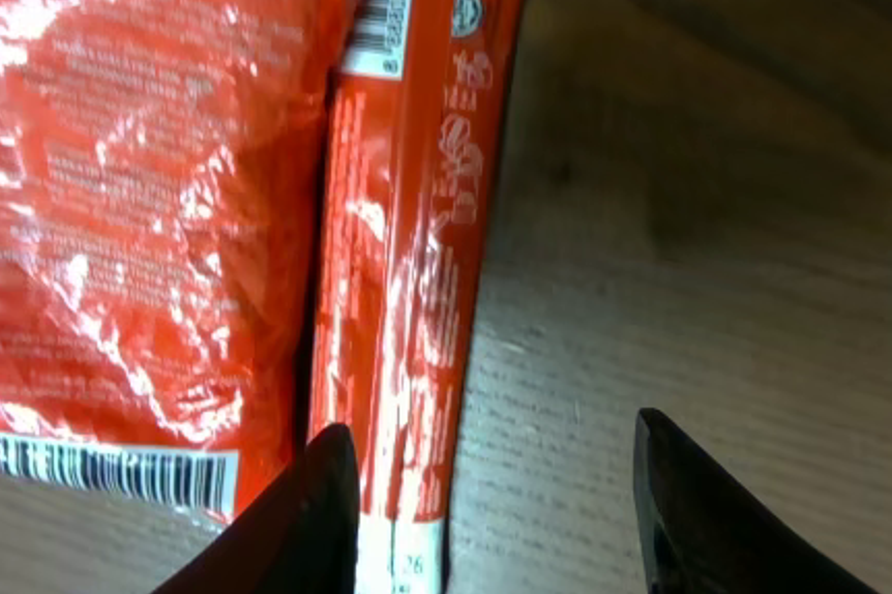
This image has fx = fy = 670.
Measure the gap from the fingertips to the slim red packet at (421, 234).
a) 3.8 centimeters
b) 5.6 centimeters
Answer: a)
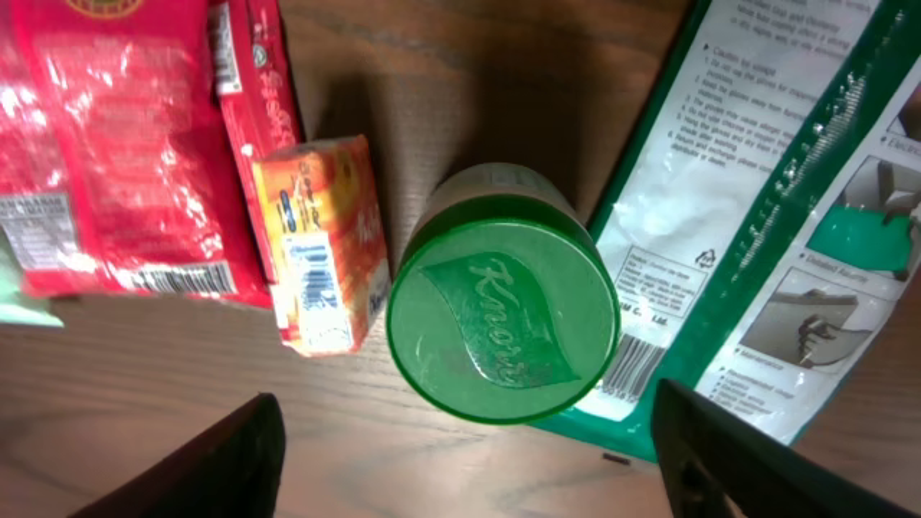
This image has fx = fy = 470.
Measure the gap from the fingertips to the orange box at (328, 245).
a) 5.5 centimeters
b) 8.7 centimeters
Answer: b)
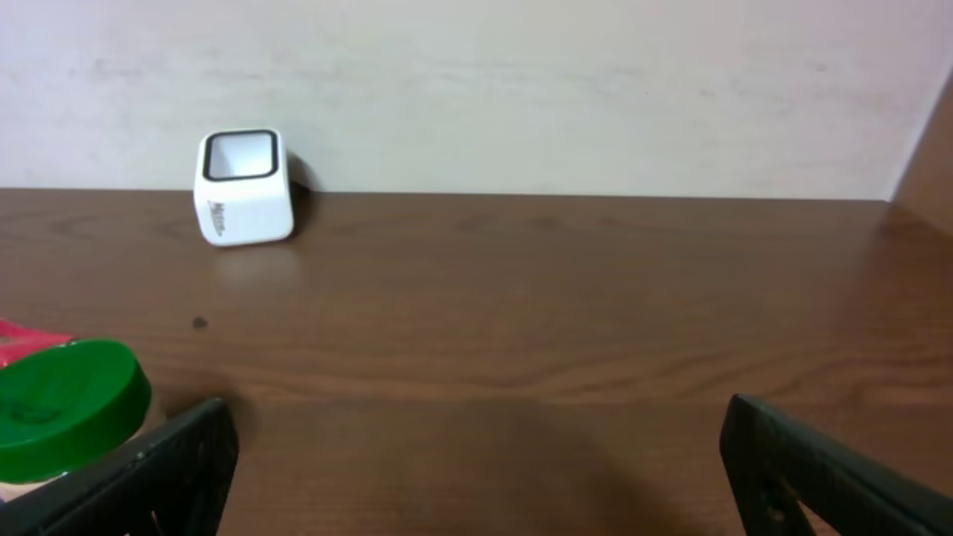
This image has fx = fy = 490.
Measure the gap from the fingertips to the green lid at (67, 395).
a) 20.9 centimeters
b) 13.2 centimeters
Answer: a)
